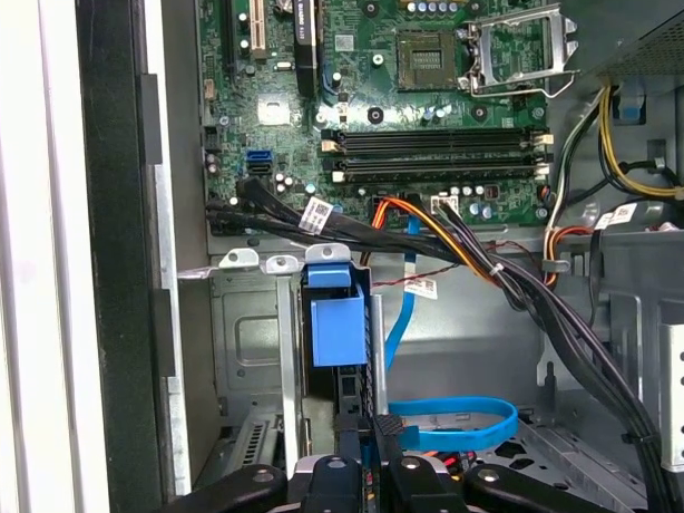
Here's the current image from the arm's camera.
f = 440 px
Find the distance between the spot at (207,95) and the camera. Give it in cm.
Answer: about 30.5cm
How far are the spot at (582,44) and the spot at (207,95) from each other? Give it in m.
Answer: about 0.253m
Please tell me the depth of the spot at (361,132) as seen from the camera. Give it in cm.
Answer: about 31.4cm
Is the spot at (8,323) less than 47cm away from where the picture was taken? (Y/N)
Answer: Y
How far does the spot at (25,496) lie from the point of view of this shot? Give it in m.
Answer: about 0.321m
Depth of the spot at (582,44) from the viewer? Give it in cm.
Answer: about 29.3cm
